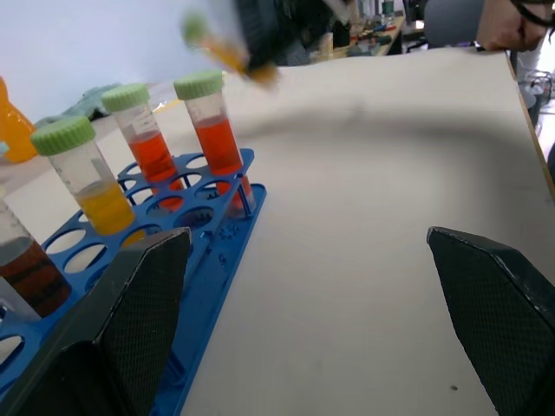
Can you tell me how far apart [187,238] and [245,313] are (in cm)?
12.5

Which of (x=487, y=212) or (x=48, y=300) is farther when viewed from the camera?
(x=487, y=212)

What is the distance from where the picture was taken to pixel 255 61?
1.068ft

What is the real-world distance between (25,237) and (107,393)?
156mm

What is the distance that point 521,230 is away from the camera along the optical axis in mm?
220

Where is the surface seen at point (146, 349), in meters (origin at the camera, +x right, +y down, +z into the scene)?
(-0.027, 0.029, 0.069)

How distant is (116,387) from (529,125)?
0.407 m

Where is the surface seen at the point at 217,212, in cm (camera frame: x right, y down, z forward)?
(-4.1, 0.2, 23.2)

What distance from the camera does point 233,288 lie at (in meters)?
0.233

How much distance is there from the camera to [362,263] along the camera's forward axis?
0.739 ft

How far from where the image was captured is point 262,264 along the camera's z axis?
0.807 feet

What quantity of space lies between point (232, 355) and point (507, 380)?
0.491 feet

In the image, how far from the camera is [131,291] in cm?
6.5

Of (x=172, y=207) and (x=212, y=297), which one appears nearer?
(x=212, y=297)

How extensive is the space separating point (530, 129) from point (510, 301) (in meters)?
0.340

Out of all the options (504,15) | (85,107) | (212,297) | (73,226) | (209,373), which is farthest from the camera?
(85,107)

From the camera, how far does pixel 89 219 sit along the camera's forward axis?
237mm

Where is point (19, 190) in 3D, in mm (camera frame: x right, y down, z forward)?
(-375, -28, 488)

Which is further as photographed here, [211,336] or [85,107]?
[85,107]

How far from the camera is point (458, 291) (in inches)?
3.37

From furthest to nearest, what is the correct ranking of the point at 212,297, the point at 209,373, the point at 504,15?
the point at 504,15
the point at 212,297
the point at 209,373

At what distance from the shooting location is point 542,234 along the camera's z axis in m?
0.214

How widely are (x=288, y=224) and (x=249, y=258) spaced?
45 millimetres
